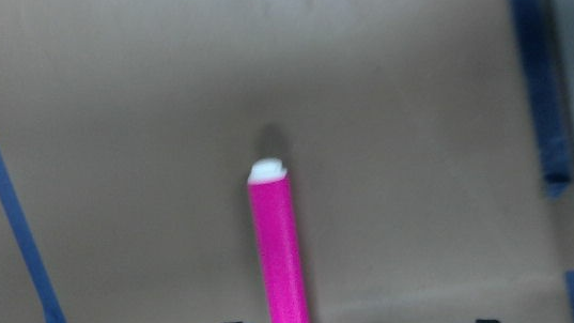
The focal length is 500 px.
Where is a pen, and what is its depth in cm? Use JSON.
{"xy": [282, 280], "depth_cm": 21.9}
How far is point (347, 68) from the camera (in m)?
0.20
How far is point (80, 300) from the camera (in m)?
0.25
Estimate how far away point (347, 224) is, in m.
0.21
